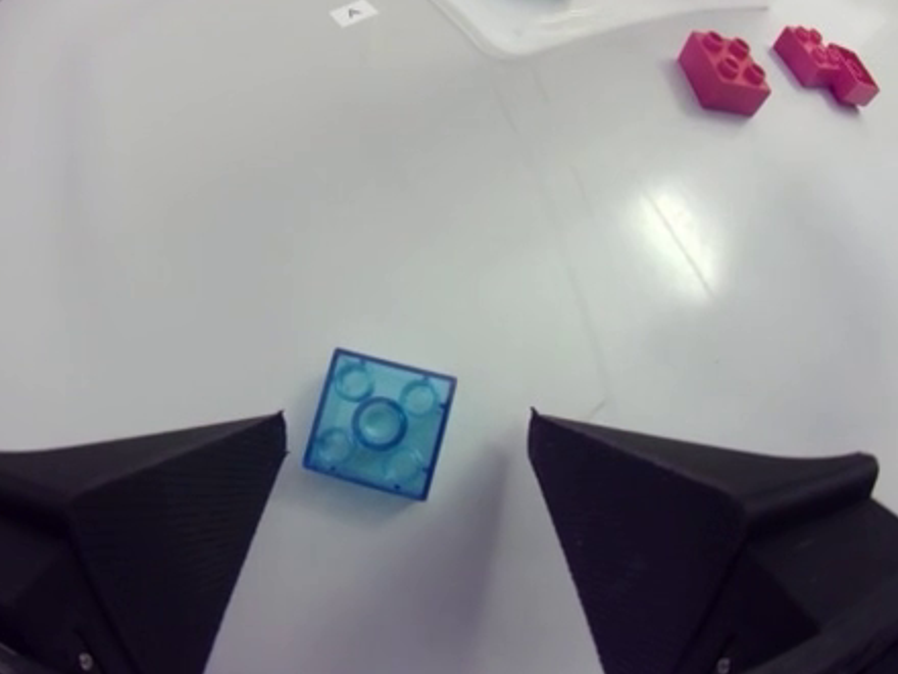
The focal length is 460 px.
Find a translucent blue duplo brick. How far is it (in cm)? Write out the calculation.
Location: (386, 399)
Endpoints: (319, 407), (441, 440)
Apparent size = √((441 − 319)² + (440 − 407)²) = 126 px
Physical size ≈ 3.0 cm
Depth = focal length × physical size / apparent size = 460 × 3.0 / 126 = 11.0 cm
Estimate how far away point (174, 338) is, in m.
0.14
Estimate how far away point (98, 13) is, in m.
0.20
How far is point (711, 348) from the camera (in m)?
0.13
